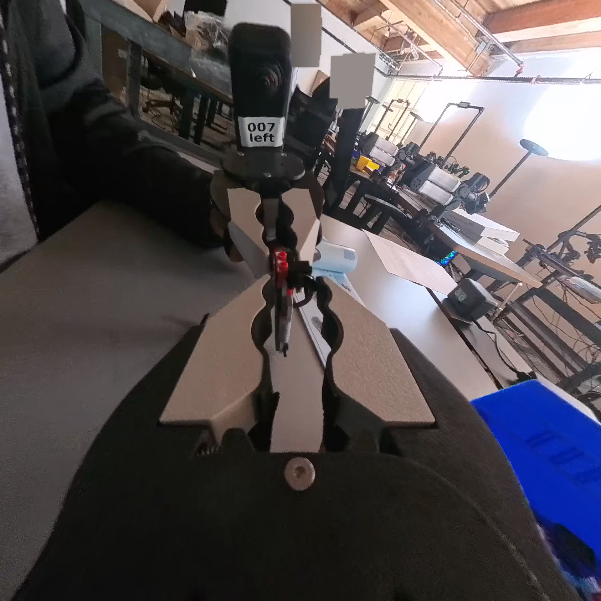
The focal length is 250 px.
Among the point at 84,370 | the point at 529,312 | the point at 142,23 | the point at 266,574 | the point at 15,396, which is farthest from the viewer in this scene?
the point at 529,312

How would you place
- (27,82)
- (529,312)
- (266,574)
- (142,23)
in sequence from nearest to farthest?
(266,574), (27,82), (142,23), (529,312)

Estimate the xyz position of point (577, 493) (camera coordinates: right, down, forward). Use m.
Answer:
(0.248, 0.173, 0.226)

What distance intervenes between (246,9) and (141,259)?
22.953ft

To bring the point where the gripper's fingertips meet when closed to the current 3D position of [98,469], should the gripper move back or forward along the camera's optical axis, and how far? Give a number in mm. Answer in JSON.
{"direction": "back", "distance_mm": 99}

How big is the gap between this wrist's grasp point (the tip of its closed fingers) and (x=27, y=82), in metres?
0.28

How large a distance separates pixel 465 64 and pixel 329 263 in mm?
6822

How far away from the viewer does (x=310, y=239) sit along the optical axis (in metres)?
0.18

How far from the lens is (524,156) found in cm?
354.6

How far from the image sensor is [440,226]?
124.4 centimetres

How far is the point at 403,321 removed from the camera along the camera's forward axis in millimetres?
405

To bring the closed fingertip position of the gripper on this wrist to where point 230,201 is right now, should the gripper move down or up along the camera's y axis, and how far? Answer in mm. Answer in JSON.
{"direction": "up", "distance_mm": 62}

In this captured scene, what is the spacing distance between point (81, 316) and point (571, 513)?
0.46 metres

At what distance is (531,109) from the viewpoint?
381.2cm

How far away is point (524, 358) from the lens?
2.84 metres

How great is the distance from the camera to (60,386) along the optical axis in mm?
154

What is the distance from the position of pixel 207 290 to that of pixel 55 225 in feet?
0.54

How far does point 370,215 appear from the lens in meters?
1.27

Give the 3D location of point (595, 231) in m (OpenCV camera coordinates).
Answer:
(3.327, -0.775, 2.843)

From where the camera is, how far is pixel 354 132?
3.746ft

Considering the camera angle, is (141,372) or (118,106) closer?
(141,372)

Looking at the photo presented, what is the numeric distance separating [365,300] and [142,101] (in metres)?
3.87

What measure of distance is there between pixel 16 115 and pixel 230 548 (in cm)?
29.5

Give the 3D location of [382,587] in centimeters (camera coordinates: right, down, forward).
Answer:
(1.2, 4.3, 3.8)

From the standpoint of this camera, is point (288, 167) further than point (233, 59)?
Yes

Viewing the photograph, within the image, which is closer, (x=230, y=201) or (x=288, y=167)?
(x=230, y=201)

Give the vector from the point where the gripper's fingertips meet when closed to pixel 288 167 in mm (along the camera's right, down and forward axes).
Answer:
(-10, -107, 77)
